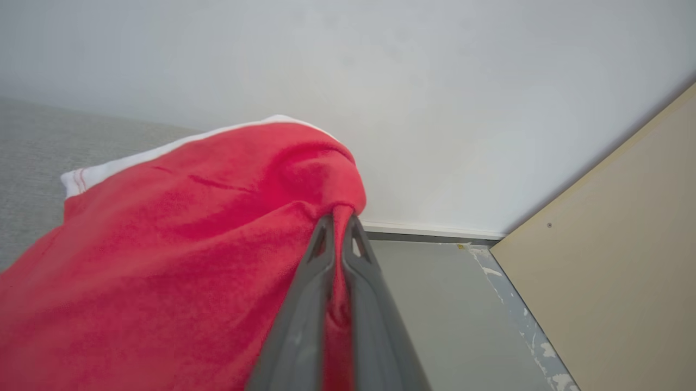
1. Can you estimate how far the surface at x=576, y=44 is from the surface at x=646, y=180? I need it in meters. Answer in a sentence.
The surface at x=646, y=180 and the surface at x=576, y=44 are 0.333 m apart.
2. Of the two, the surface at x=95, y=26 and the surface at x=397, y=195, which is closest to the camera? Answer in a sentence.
Measured from the camera, the closer of the surface at x=95, y=26 and the surface at x=397, y=195 is the surface at x=95, y=26.
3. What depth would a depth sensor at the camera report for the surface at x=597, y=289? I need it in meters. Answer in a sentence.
The surface at x=597, y=289 sits 0.566 m from the camera.
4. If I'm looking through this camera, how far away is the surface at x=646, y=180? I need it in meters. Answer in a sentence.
Along the camera's viewing axis, the surface at x=646, y=180 is 0.523 m out.
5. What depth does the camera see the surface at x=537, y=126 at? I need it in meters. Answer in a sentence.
Judging by eye, the surface at x=537, y=126 is 0.535 m from the camera.
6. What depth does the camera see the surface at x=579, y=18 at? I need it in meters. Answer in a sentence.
The distance between the lens and the surface at x=579, y=18 is 0.397 m.
